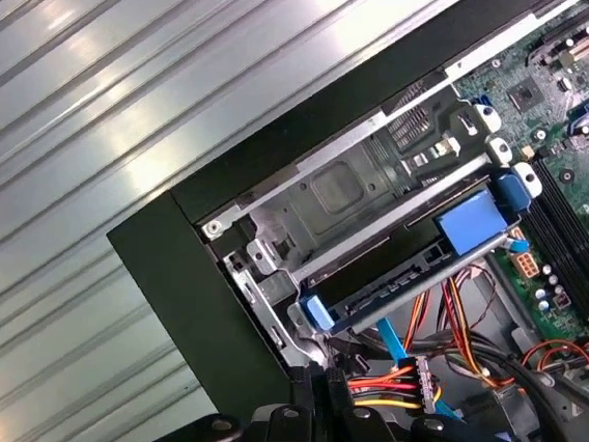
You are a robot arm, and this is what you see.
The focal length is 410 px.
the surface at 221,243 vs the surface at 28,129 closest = surface at 221,243
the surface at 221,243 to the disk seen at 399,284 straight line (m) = 0.092
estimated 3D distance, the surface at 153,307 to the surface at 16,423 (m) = 0.298
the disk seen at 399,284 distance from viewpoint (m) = 0.207
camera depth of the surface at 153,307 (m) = 0.182
